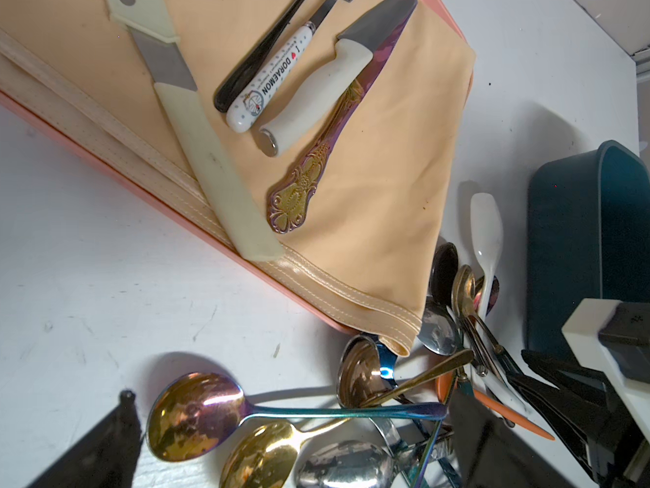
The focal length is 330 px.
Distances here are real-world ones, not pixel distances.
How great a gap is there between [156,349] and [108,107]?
11.5cm

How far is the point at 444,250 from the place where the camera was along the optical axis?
282mm

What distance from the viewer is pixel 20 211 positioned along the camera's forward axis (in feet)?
0.436

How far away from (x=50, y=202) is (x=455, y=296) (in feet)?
0.910

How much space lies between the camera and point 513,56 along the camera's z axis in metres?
0.377

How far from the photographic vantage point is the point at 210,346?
18.1 cm

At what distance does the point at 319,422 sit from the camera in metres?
0.222

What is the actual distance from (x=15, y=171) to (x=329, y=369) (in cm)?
20.0

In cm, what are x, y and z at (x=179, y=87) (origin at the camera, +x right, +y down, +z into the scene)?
(-7.5, -7.5, 15.9)

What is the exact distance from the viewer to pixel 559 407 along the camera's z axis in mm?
260

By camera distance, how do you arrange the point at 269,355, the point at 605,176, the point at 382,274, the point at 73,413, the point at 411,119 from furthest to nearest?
1. the point at 605,176
2. the point at 411,119
3. the point at 382,274
4. the point at 269,355
5. the point at 73,413

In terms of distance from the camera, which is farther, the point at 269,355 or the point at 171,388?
the point at 269,355

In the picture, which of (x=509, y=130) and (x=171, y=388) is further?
(x=509, y=130)

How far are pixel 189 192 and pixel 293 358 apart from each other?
0.376 ft

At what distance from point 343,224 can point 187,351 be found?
0.396 ft

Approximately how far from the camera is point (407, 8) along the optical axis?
0.872ft

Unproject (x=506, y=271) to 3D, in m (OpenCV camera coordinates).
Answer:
(0.183, 0.026, 0.357)

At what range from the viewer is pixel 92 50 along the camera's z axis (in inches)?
5.61

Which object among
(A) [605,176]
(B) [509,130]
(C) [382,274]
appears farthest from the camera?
(A) [605,176]

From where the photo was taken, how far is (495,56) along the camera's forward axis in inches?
14.00

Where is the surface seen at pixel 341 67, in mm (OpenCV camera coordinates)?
(10, -109, 213)

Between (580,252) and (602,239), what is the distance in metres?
0.158

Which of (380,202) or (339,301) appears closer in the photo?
(339,301)
